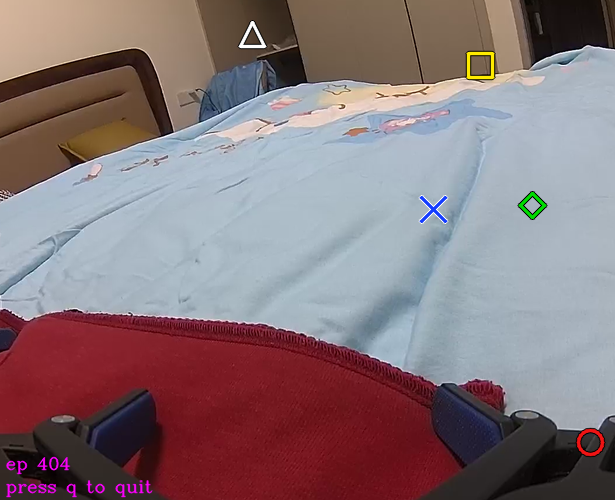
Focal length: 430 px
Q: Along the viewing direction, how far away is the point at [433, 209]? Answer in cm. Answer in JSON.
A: {"estimate_cm": 28}
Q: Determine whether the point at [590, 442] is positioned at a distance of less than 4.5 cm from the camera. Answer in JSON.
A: {"estimate": false}
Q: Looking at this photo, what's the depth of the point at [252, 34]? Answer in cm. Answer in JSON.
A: {"estimate_cm": 311}
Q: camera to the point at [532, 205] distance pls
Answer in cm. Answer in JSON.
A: {"estimate_cm": 25}
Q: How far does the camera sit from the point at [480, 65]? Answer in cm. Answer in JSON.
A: {"estimate_cm": 233}
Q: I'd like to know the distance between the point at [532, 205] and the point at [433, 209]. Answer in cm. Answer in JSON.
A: {"estimate_cm": 7}
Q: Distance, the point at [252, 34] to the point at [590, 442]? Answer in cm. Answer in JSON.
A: {"estimate_cm": 354}
